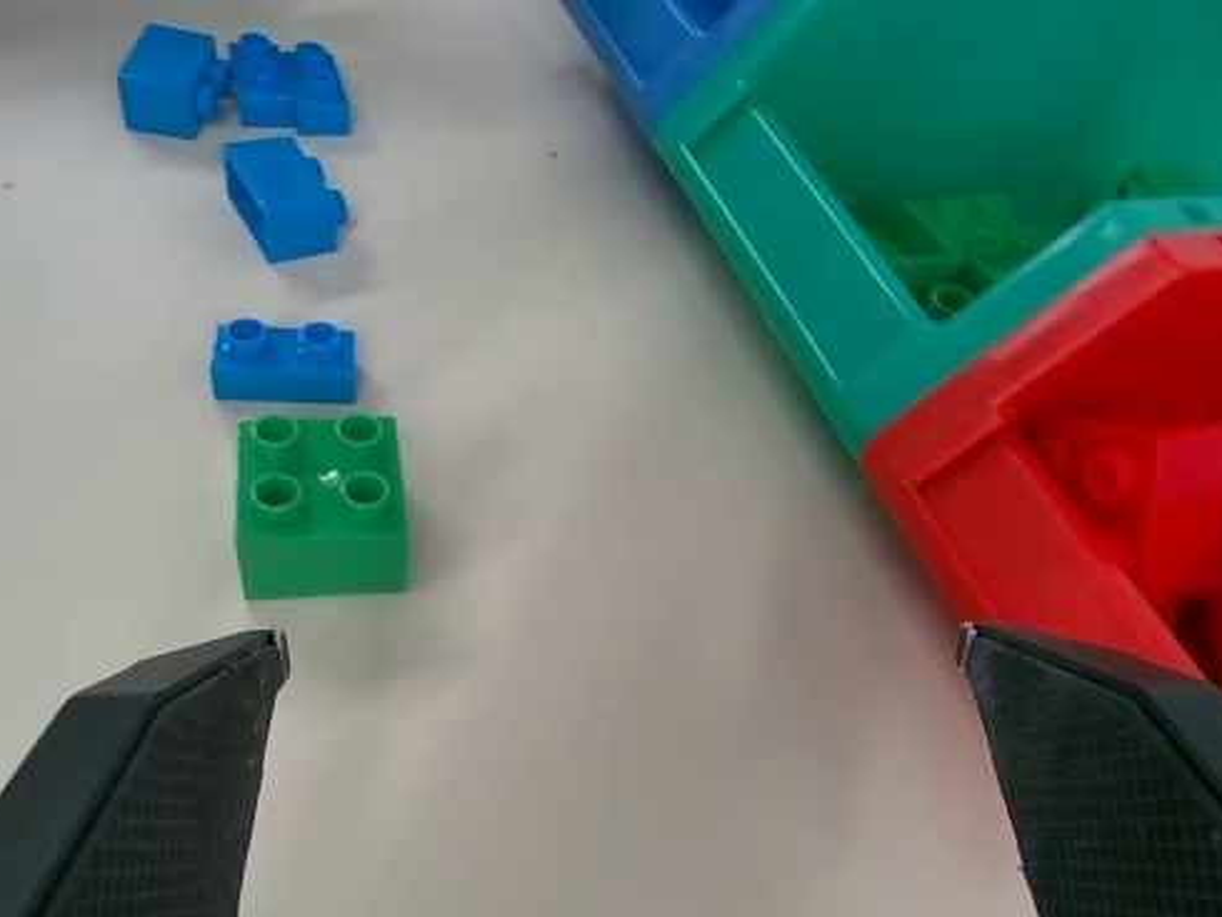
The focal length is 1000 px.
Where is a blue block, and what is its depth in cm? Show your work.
Position in the image: (293, 213)
Endpoints: (236, 206), (334, 187)
Apparent size = sqrt((334 - 236)**2 + (206 - 187)**2) = 100 px
True size ~ 2.7 cm
Depth = focal length * true size / apparent size = 1000 * 2.7 / 100 = 27.0 cm
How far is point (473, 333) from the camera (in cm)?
25.9
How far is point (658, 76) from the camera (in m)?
0.276
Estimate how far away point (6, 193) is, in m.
0.256
